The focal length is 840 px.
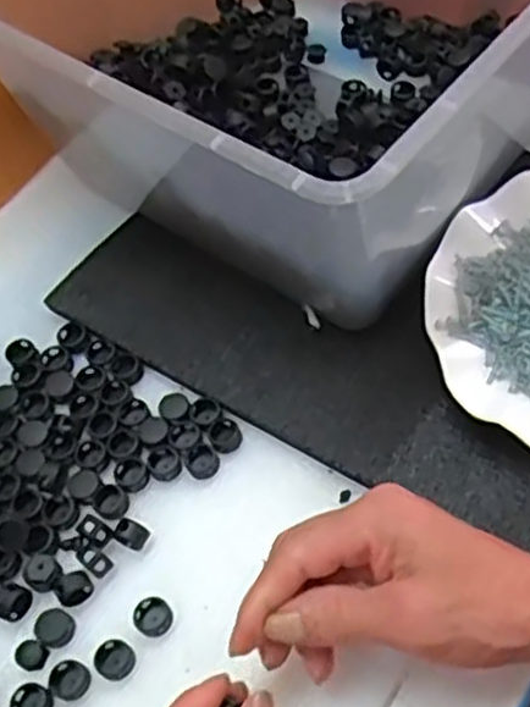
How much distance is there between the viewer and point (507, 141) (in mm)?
532

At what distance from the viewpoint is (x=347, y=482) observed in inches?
16.86

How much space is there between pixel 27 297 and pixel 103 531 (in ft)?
0.552

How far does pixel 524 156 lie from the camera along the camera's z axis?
1.741 feet

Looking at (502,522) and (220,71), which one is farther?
(220,71)

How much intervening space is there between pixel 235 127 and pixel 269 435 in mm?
204

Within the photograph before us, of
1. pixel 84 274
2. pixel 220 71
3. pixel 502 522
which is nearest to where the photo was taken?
pixel 502 522

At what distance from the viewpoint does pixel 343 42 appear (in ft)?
1.974

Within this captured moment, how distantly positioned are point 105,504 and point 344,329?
158mm

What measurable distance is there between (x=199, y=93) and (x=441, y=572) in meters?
0.358

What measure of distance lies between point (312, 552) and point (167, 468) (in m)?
0.129

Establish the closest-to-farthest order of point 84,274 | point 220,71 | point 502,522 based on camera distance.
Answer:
point 502,522, point 84,274, point 220,71

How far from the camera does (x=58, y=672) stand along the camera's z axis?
1.301ft

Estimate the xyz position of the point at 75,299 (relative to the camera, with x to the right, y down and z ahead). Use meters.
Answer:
(-0.111, -0.031, 0.512)

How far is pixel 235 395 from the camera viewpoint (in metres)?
0.461

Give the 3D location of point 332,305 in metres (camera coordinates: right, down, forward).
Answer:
(0.038, -0.026, 0.458)

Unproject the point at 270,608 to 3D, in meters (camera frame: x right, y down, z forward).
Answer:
(0.003, 0.105, 0.341)

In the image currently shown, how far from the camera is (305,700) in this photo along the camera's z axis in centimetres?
37.4

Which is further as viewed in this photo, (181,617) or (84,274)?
(84,274)

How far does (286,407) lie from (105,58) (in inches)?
10.62

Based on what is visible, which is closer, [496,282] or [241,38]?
[496,282]

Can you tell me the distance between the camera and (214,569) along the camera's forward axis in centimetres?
41.5

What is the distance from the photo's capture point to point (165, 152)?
41.6 centimetres
